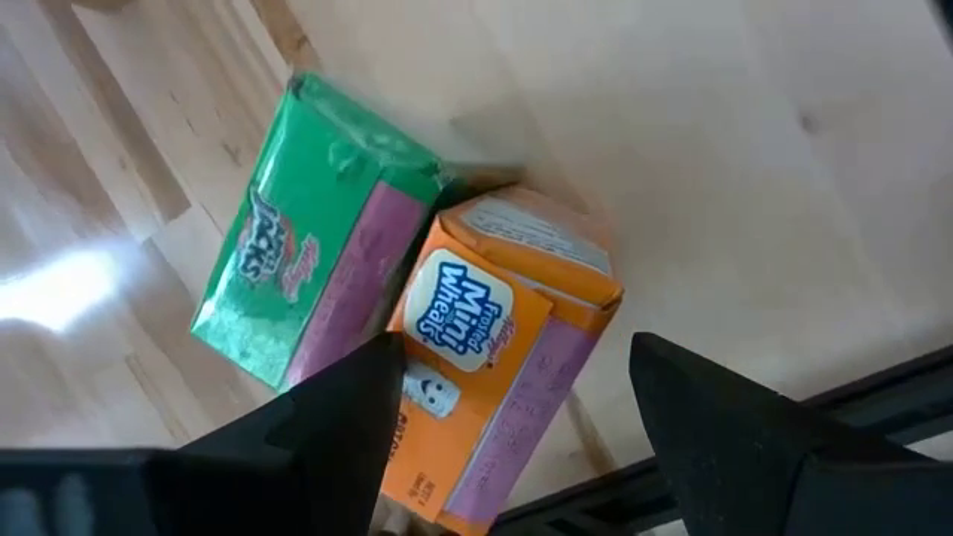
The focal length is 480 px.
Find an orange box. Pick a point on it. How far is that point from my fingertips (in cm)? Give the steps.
Where the fingertips would meet: at (524, 356), depth ≈ 11.0 cm
Orange box: at (511, 298), depth ≈ 10.1 cm
Forward = object depth − fingertip depth = 10.1 − 11.0 = -0.9 cm
Right of the fingertips ≈ -0.3 cm
Down from the fingertips ≈ -1.4 cm
Distance = √(forward² + right² + down²) = √((-0.9)² + (-0.3)² + (-1.4)²) = 1.7 cm
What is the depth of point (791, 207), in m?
0.194
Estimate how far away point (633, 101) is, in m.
0.199
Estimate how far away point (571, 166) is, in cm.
20.9
